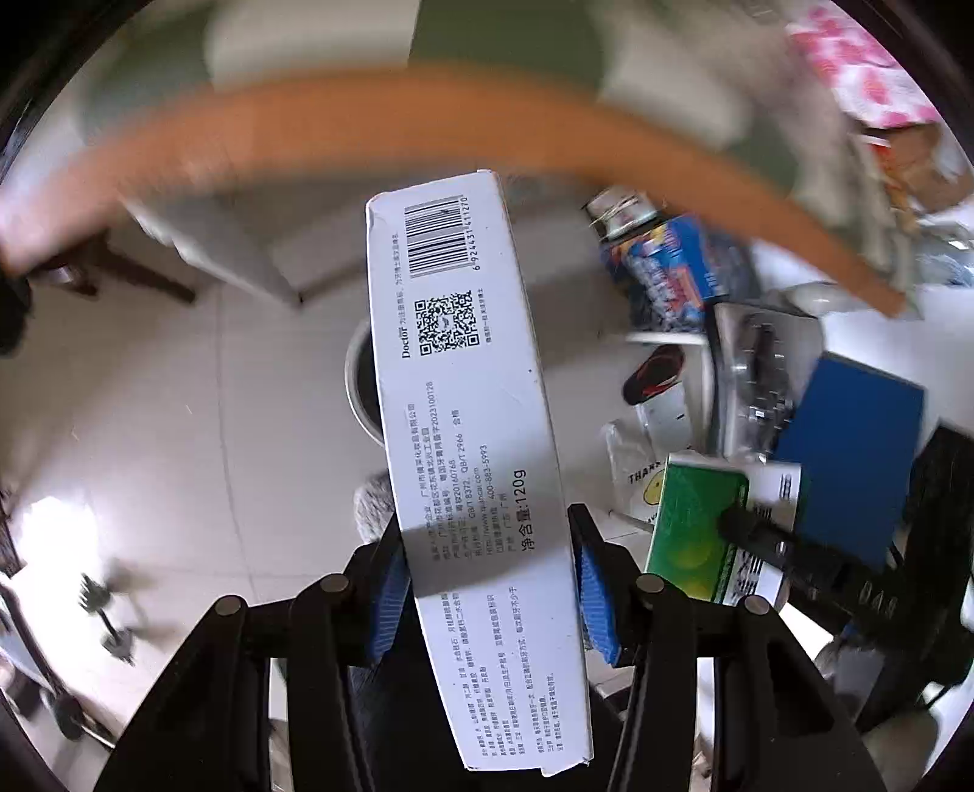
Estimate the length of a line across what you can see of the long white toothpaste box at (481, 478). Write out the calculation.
Physical span ≈ 4.3 cm
Opposite edges: (393, 494), (557, 465)
Span in the image = √((557 - 393)² + (494 - 465)²) = 167 px
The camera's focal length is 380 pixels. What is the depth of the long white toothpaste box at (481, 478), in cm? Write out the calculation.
Depth = focal length · physical span / span in the image = 380 · 4.3 / 167 = 9.8 cm
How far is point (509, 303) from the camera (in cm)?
9.7
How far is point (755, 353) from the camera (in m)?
0.51
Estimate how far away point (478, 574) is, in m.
0.09
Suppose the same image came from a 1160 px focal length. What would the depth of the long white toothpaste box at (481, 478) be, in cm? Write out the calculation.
Depth = focal length · physical span / span in the image = 1160 · 4.3 / 167 = 29.9 cm
